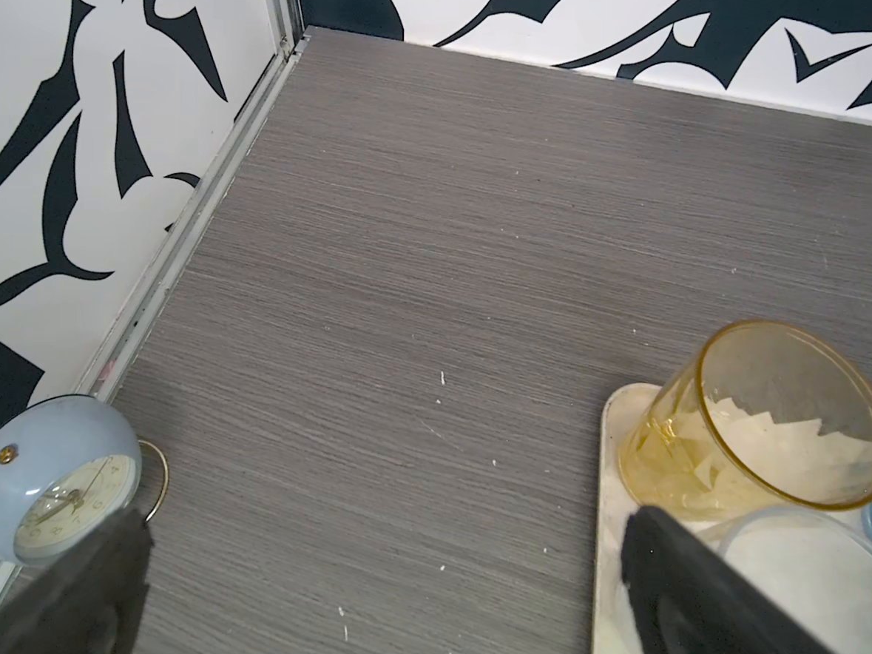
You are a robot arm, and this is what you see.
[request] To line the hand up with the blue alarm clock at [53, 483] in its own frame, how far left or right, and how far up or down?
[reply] Left 17.5 centimetres, down 13.7 centimetres.
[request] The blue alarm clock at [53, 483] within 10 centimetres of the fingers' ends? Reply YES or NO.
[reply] NO.
